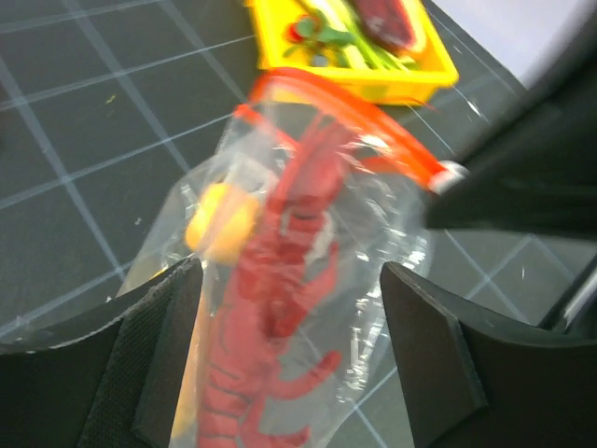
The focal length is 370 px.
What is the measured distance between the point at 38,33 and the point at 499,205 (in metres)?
0.511

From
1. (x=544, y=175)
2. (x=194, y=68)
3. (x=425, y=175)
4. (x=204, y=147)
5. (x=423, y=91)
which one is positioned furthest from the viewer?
(x=423, y=91)

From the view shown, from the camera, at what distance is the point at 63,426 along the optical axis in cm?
6.4

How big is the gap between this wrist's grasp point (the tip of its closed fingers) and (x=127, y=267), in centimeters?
22.9

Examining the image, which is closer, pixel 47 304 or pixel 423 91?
pixel 47 304

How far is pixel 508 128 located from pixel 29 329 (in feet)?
1.135

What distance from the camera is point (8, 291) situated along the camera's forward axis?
291 mm

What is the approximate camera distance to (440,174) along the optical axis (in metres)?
0.156

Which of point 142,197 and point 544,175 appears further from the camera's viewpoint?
point 142,197

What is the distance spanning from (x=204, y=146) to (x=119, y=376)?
348 millimetres

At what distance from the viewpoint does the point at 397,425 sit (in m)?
0.317

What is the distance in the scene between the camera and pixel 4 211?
0.318m

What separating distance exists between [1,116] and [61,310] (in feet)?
0.699

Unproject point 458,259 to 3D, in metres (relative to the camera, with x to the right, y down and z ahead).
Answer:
(0.180, 0.038, 0.412)

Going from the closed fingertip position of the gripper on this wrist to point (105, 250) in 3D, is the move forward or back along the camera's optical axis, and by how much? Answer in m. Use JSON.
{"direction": "forward", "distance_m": 0.175}

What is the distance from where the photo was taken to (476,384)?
7.3cm

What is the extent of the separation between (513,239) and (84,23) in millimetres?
585

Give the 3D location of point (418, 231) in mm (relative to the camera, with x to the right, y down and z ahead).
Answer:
(54, 3, 165)

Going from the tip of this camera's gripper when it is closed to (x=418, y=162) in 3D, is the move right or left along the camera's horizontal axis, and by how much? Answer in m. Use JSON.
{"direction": "right", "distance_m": 0.054}

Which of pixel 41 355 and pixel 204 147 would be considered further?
pixel 204 147

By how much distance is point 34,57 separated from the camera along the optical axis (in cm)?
39.9

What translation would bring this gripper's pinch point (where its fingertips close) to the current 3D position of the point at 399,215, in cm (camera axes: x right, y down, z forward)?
(4.8, -2.3, 1.4)

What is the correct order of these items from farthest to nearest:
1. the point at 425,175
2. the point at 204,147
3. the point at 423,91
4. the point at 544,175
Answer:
the point at 423,91 → the point at 204,147 → the point at 425,175 → the point at 544,175

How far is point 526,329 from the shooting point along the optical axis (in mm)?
75

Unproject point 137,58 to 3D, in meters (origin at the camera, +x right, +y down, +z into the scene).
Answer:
(-0.193, -0.200, 0.433)

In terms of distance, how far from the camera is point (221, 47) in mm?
475

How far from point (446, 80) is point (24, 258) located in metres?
0.493
